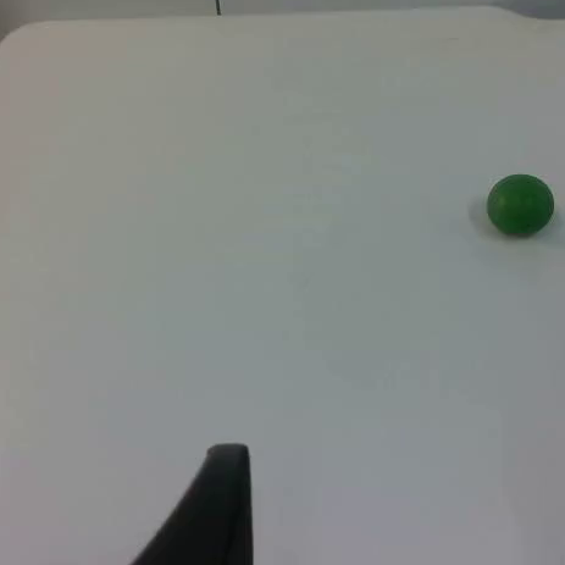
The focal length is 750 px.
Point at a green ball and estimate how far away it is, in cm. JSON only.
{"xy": [521, 204], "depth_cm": 50.2}
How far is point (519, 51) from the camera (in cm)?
67.3
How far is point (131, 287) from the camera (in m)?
0.508
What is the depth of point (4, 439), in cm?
43.5
